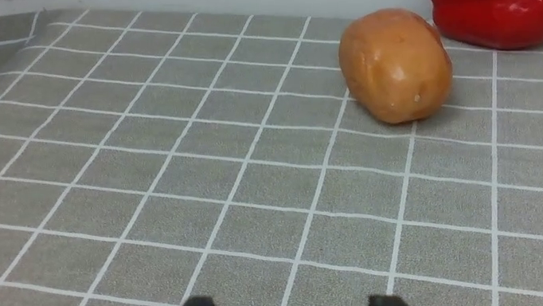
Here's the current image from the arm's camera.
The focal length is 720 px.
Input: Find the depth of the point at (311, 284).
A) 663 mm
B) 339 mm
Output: B) 339 mm
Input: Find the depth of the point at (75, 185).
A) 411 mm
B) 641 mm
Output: A) 411 mm
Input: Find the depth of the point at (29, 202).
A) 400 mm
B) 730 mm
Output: A) 400 mm
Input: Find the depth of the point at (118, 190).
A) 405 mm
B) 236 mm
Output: A) 405 mm
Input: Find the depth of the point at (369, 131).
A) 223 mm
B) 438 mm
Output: B) 438 mm
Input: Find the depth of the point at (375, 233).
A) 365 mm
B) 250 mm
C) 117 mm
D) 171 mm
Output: A) 365 mm
